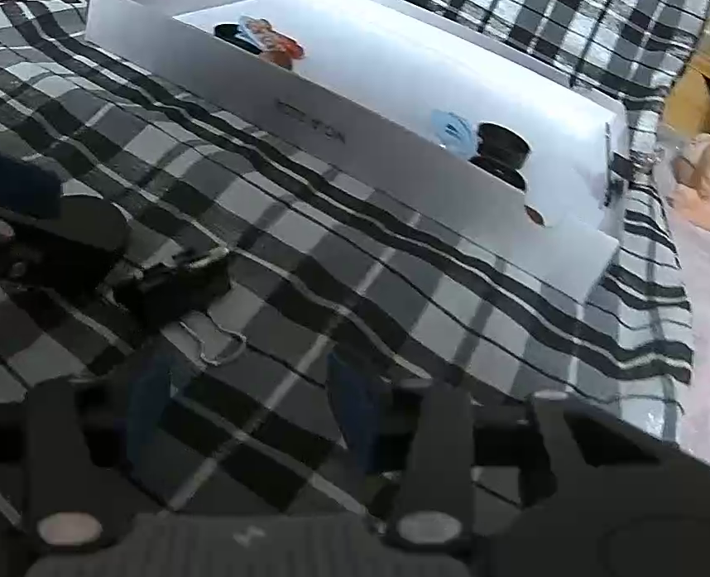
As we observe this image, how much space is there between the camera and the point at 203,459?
0.517ft

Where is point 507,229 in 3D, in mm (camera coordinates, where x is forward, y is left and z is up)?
(264, -67, 24)

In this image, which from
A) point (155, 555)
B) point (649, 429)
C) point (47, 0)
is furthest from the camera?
point (47, 0)

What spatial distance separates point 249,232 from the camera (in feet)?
0.738

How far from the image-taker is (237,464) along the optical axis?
0.524 ft

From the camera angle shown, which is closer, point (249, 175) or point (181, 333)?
point (181, 333)

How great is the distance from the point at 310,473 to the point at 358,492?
0.014 meters

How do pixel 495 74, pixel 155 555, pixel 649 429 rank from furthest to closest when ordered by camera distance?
pixel 495 74, pixel 649 429, pixel 155 555

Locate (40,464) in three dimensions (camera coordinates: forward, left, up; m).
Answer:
(0.066, 0.037, -0.022)

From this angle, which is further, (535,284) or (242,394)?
(535,284)

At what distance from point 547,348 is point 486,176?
7.6cm

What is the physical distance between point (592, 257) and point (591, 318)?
28 mm

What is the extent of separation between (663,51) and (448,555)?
1.639 ft

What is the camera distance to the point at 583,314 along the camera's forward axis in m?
0.263

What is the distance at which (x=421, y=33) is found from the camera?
1.489 ft

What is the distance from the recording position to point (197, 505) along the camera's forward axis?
0.147 m

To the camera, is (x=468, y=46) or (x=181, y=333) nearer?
(x=181, y=333)

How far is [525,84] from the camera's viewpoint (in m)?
0.439

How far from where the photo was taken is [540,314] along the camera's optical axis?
0.252 m

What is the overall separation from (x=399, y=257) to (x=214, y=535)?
0.624 feet

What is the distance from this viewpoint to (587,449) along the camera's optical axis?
0.271 feet

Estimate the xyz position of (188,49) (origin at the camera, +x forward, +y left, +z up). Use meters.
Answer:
(0.285, 0.082, 0.120)

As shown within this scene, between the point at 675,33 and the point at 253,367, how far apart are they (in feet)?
1.465
